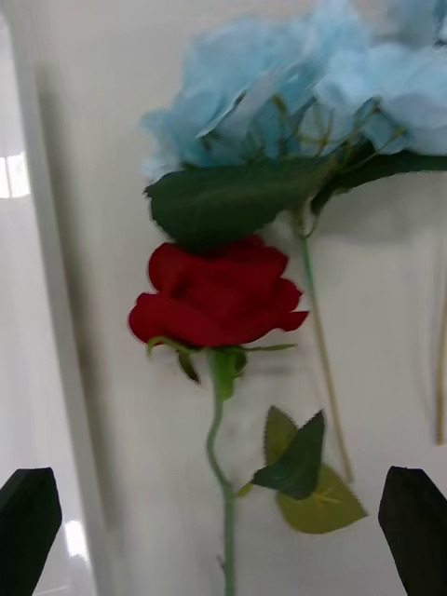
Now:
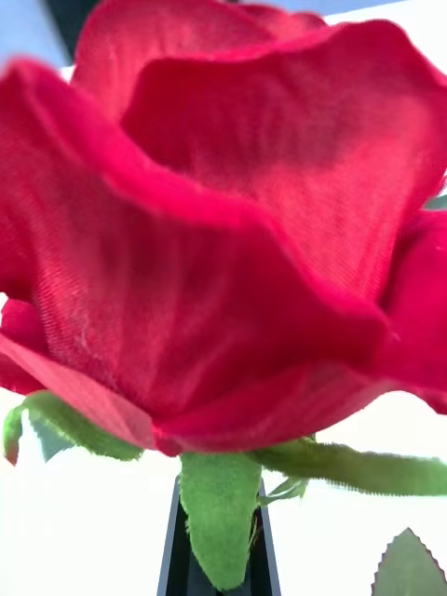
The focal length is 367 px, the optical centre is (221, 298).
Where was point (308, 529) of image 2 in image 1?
[404, 406]
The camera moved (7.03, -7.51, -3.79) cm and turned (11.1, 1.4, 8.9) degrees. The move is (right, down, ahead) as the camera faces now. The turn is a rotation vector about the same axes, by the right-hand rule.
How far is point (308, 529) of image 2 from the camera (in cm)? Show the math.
Match in image 1: (404, 406)
Lens distortion: small
With the camera's turn undone = (404, 406) rotated by (-11.1, -1.4, -8.9) degrees = (427, 455)
Parallax in x = 427 - 308 = 119 px
Pixels from centre = 427 - 221 = 206 px
Depth = (focal length · move right - pixels from centre · move ahead) / parallax = (367 · 7.03 - 206 · (-3.79)) / 119 = (2580.01 - (-780.74)) / 119 = 3360.75 / 119 = 28.2 cm
